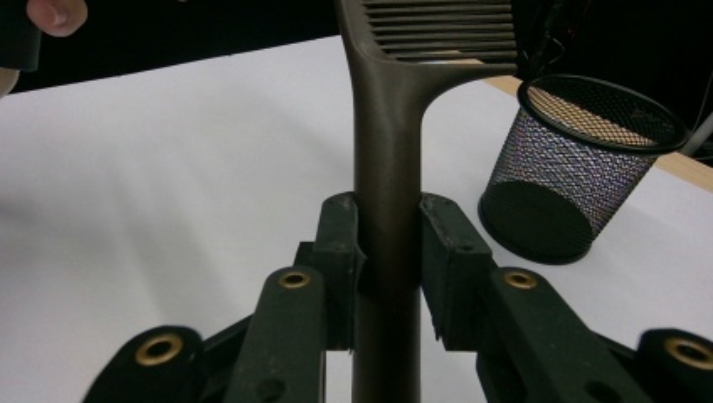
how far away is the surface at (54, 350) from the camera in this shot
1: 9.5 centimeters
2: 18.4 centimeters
2

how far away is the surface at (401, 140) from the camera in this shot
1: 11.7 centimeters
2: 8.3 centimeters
2

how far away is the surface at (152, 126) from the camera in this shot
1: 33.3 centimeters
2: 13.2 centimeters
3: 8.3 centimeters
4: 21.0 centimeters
1

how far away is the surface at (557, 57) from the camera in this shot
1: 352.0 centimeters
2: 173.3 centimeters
2

